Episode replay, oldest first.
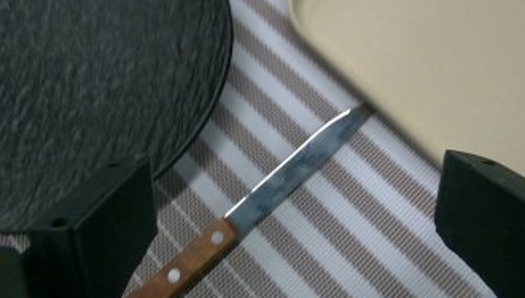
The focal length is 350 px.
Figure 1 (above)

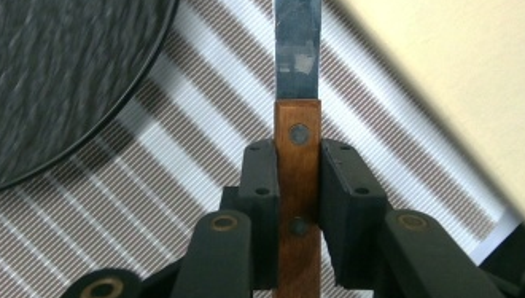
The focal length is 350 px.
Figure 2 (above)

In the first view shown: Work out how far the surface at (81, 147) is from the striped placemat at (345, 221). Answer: ~0.154 m
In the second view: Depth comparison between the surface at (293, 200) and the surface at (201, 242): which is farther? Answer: The surface at (293, 200)
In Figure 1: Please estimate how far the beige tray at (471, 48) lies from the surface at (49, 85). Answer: ~0.262 m
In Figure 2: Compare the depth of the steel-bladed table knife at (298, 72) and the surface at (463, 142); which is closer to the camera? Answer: The steel-bladed table knife at (298, 72)
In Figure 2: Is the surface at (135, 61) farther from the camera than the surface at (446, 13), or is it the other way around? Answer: The surface at (446, 13)
